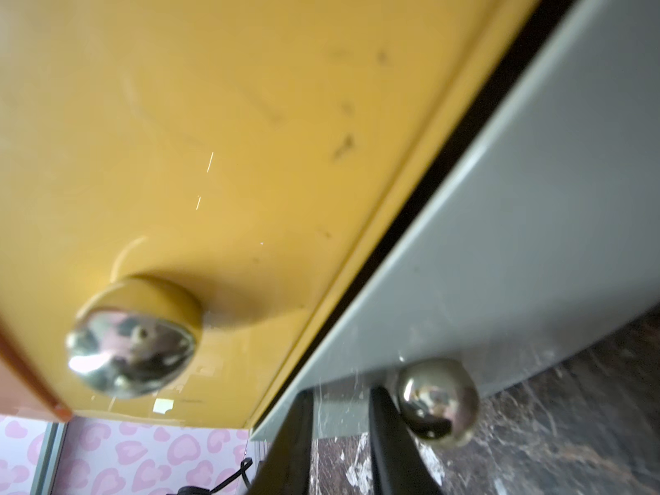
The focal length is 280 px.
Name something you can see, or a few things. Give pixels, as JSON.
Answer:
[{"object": "grey drawer", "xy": [567, 239]}]

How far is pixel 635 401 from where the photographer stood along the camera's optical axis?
0.08 m

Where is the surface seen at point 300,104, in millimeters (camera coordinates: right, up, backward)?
(-4, 18, -37)

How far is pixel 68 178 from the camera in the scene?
4.3cm

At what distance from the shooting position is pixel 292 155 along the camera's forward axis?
4.1cm

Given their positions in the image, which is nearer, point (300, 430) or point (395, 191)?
point (395, 191)

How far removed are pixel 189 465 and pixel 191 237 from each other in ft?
2.78

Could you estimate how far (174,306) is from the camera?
5.9 cm

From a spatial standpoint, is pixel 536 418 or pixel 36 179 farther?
pixel 536 418

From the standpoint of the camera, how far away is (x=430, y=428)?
7.2cm

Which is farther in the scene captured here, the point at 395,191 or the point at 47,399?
the point at 47,399

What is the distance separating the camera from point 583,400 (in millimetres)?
93

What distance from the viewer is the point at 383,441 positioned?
0.07 meters

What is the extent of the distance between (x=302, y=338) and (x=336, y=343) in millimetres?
14

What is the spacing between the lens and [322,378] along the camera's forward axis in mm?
83

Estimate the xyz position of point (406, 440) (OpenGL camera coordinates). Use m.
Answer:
(0.019, -0.045, -0.069)

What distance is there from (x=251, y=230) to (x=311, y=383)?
57 millimetres

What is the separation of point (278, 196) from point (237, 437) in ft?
2.74
